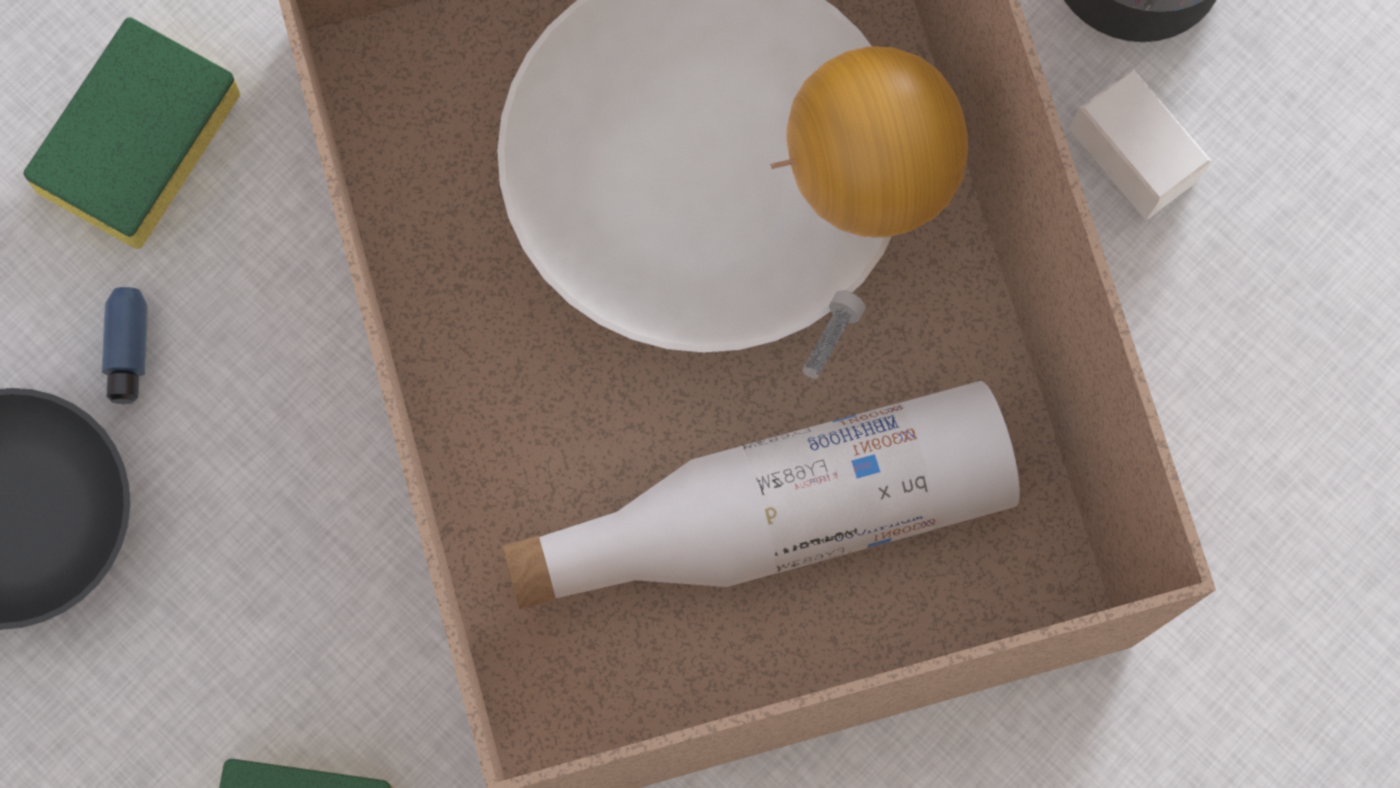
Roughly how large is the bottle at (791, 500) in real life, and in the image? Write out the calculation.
Real size ≈ 23.1 cm
Edge pixels: (511, 577), (1009, 441)
Size in pixels = √((1009 - 511)² + (577 - 441)²) = 516 px
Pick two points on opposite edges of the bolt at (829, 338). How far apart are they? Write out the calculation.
Real size ≈ 4.3 cm
Edge pixels: (808, 376), (854, 294)
Size in pixels = √((854 - 808)² + (376 - 294)²) = 94 px
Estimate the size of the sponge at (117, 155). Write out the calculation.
Real size ≈ 9.6 cm
Edge pixels: (78, 216), (187, 48)
Size in pixels = √((187 - 78)² + (216 - 48)²) = 200 px
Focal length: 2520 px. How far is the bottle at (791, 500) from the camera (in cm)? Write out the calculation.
Depth = focal length × real size / size in pixels = 2520 × 23.1 / 516 = 112.8 cm
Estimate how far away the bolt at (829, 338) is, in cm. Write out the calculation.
Depth = focal length × real size / size in pixels = 2520 × 4.3 / 94 = 115.3 cm
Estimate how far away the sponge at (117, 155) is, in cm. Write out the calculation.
Depth = focal length × real size / size in pixels = 2520 × 9.6 / 200 = 121.0 cm
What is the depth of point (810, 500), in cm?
112.1
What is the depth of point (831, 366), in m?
1.197
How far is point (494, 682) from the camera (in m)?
1.157
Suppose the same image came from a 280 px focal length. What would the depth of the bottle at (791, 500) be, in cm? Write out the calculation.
Depth = focal length × real size / size in pixels = 280 × 23.1 / 516 = 12.5 cm
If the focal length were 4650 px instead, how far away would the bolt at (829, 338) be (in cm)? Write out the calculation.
Depth = focal length × real size / size in pixels = 4650 × 4.3 / 94 = 212.7 cm
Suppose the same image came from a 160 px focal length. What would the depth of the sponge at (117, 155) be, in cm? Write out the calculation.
Depth = focal length × real size / size in pixels = 160 × 9.6 / 200 = 7.7 cm
